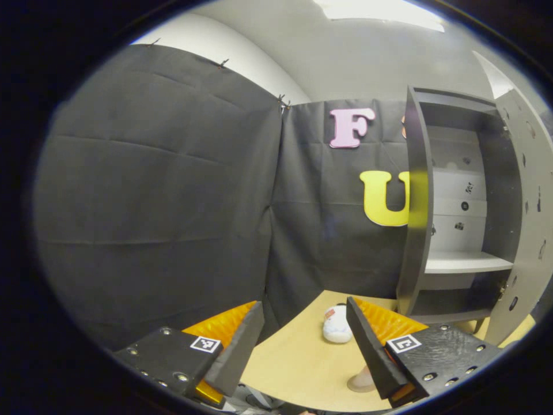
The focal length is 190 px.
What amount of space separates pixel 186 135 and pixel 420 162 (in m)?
0.986

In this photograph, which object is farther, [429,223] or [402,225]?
[402,225]

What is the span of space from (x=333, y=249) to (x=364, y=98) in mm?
1263

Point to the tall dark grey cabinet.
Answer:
[464,213]

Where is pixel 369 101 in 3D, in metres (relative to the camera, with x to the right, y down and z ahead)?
(0.644, -0.903, 1.015)

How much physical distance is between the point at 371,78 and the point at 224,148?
2.547 metres

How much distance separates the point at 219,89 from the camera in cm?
86.3

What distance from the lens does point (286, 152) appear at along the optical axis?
1307 millimetres

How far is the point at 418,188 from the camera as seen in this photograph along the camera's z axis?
0.480 metres

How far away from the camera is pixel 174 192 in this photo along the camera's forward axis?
2.469 feet

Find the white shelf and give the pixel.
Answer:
[466, 263]

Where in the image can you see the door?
(537, 207)

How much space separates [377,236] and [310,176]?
611 millimetres

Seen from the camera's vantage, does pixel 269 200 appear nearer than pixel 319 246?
No

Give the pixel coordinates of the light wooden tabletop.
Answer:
[300, 369]

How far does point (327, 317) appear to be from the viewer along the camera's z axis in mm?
568

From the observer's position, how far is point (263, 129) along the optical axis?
1.224 m

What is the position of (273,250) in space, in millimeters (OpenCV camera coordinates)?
(-28, 341, 1263)

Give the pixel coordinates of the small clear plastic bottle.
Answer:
[364,376]

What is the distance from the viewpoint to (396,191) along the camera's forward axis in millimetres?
871

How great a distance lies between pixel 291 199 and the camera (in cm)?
123.6

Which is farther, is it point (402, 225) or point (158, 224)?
point (402, 225)
